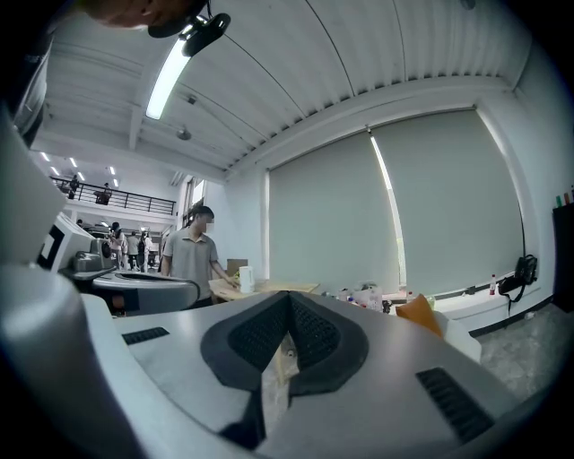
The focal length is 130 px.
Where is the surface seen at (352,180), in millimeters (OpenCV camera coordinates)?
(790, -553, 1552)

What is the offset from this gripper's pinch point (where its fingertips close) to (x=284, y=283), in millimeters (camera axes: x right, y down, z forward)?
(-44, 624, 1386)

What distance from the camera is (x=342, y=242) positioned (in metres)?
1.561

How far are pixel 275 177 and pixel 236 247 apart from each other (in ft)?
4.847

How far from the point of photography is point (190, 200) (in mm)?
5606

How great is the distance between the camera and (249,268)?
1.251 m

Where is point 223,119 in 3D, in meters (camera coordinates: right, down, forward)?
(-0.942, -1.521, 1.553)

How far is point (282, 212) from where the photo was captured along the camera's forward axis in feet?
6.892

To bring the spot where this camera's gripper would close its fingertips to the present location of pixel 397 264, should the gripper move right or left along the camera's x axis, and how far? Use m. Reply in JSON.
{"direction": "right", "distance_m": 1.163}

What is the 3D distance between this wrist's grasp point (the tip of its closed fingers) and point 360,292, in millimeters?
1507

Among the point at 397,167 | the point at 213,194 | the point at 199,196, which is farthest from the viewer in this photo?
the point at 199,196

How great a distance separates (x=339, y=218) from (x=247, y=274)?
4.018 ft

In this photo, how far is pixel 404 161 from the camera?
3.887ft

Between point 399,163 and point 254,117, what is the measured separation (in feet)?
6.541

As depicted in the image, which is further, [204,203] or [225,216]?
[204,203]

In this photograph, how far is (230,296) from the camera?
111.6 centimetres

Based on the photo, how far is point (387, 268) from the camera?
1.249 meters

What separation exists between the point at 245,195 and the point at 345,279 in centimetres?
212.8

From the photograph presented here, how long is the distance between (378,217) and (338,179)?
69.0 cm

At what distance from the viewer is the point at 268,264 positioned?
2.091 m

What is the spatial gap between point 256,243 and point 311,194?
1130mm

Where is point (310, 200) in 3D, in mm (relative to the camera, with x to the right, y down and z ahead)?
(300, -345, 1856)

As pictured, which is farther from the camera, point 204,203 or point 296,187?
point 204,203

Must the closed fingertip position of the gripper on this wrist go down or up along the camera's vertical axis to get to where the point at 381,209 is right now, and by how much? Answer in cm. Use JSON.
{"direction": "up", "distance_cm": 23.0}

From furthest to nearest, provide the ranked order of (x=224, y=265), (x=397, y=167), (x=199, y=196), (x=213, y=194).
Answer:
(x=199, y=196) > (x=213, y=194) > (x=224, y=265) > (x=397, y=167)

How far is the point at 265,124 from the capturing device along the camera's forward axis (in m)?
1.773

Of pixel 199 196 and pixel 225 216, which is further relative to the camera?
pixel 199 196
